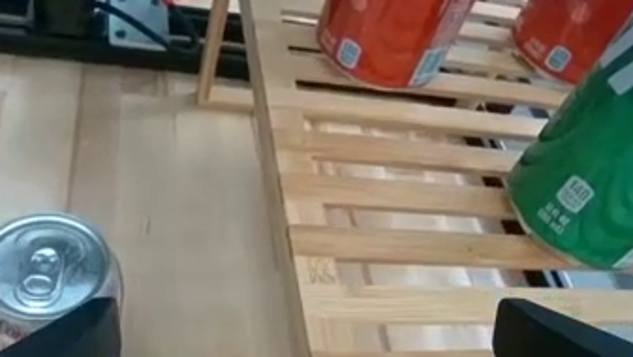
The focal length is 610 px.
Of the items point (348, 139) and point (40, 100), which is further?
point (40, 100)

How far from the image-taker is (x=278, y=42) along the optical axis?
31.4 cm

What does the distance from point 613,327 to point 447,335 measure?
0.242 ft

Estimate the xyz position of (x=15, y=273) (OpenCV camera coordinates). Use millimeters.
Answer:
(-122, 38, 237)

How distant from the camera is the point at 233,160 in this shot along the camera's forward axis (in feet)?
1.589

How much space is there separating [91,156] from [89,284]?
22.1 cm

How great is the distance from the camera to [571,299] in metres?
0.251

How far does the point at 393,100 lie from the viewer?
1.042 ft

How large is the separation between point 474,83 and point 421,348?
0.164 meters

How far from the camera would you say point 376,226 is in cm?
25.9

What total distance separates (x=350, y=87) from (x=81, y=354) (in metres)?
0.244

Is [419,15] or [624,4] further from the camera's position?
[624,4]

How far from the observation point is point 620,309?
0.256m

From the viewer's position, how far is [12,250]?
0.242 meters

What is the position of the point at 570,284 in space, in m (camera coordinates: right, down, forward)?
(0.107, 0.045, 0.265)

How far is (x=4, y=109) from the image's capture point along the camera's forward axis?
449 mm

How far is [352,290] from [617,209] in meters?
0.102

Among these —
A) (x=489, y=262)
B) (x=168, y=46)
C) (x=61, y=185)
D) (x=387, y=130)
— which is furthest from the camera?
(x=168, y=46)

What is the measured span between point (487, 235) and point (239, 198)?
0.237m

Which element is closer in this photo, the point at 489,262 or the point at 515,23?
the point at 489,262

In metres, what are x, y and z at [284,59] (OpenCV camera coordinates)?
(-0.016, -0.058, 0.306)

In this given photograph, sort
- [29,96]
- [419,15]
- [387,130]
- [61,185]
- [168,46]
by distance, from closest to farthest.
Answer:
[419,15], [387,130], [61,185], [29,96], [168,46]

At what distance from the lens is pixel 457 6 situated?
280 millimetres
